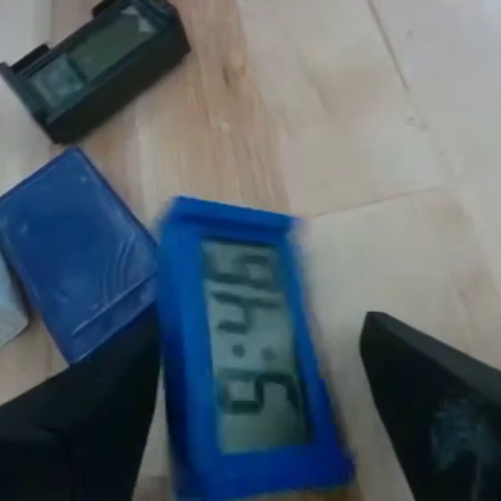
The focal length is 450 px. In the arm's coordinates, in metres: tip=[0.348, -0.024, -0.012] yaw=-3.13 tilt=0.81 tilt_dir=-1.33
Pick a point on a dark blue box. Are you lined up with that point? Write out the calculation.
Dark blue box: at (78, 251)
Going straight down, the gripper lands at: (268, 333)
Offset right in the image ≈ -0.049 m
Offset up in the image ≈ 0.024 m
Image right, in the arm's axes = (cos(yaw), sin(yaw)) = (cos(-3.13), sin(-3.13)) = (-1.000, -0.012)
Image up, in the arm's axes = (-sin(yaw), cos(yaw)) = (0.012, -1.000)
Move = offset right × image right + offset up × image up = -0.049 × (-1.000, -0.012) + 0.024 × (0.012, -1.000) = (0.049, -0.023) m
Target = tip + move = (0.348, -0.024) + (0.049, -0.023) = (0.397, -0.047) m
Length of the move = √(0.049² + (-0.023)²) = 0.054 m
Lined up (within 0.02 m)? 0.054 ≥ 0.02, so no
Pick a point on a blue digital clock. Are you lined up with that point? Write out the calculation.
Blue digital clock: at (245, 348)
Going straight down, the gripper lands at: (268, 333)
Offset right in the image ≈ -0.003 m
Offset up in the image ≈ -0.006 m
Image right, in the arm's axes = (cos(yaw), sin(yaw)) = (cos(-3.13), sin(-3.13)) = (-1.000, -0.012)
Image up, in the arm's axes = (-sin(yaw), cos(yaw)) = (0.012, -1.000)
Move = offset right × image right + offset up × image up = -0.003 × (-1.000, -0.012) + (-0.006) × (0.012, -1.000) = (0.003, 0.006) m
Target = tip + move = (0.348, -0.024) + (0.003, 0.006) = (0.351, -0.018) m
Length of the move = √(0.003² + 0.006²) = 0.007 m
Lined up (within 0.02 m)? 0.007 < 0.02, so yes
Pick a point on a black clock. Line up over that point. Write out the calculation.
Black clock: at (92, 63)
Going straight down, the gripper lands at: (268, 333)
Offset right in the image ≈ -0.055 m
Offset up in the image ≈ 0.096 m
Image right, in the arm's axes = (cos(yaw), sin(yaw)) = (cos(-3.13), sin(-3.13)) = (-1.000, -0.012)
Image up, in the arm's axes = (-sin(yaw), cos(yaw)) = (0.012, -1.000)
Move = offset right × image right + offset up × image up = -0.055 × (-1.000, -0.012) + 0.096 × (0.012, -1.000) = (0.056, -0.095) m
Target = tip + move = (0.348, -0.024) + (0.056, -0.095) = (0.404, -0.119) m
Length of the move = √(0.056² + (-0.095)²) = 0.110 m
Lined up to begin with (within 0.02 m)? 0.110 ≥ 0.02, so no
